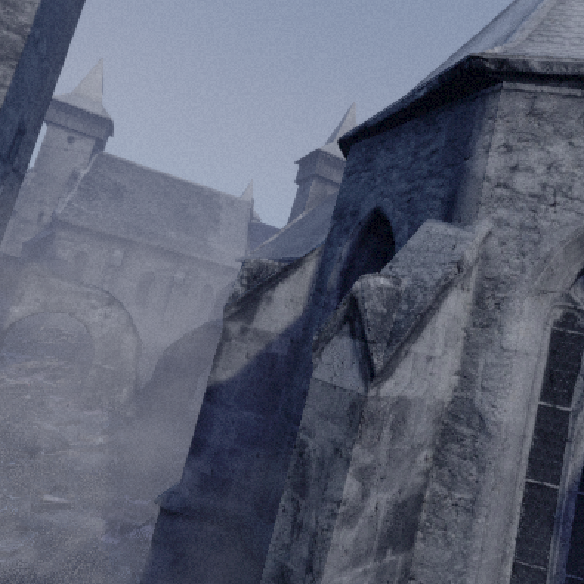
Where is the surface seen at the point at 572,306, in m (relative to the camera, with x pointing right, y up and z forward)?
(2.54, -0.14, 3.95)

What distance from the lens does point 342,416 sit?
3.20 metres

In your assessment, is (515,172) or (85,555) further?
(85,555)

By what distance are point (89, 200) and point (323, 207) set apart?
18.0 m

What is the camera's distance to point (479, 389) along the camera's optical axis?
12.2 feet

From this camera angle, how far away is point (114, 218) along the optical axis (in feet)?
118

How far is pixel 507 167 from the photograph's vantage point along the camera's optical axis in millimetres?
3798

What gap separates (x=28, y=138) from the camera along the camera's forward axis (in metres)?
11.7

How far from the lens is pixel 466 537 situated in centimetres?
365

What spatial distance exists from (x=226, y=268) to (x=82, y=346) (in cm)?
1386

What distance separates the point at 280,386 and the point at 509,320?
344 centimetres

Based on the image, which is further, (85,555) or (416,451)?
(85,555)

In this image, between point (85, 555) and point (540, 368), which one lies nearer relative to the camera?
point (540, 368)

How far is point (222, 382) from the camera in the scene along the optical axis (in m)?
6.51

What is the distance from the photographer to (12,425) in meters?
14.4

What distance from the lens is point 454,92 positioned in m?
4.34

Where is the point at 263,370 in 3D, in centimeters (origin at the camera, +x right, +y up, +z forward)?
(-32, -102, 642)

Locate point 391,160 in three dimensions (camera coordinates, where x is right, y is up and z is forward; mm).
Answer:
(1169, 1532, 5299)

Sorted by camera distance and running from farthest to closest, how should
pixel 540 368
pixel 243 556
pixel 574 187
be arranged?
pixel 243 556 → pixel 540 368 → pixel 574 187

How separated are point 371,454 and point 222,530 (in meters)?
3.81

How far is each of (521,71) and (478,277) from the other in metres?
1.86

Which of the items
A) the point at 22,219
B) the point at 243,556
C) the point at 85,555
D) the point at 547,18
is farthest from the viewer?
the point at 22,219

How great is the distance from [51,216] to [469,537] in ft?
116
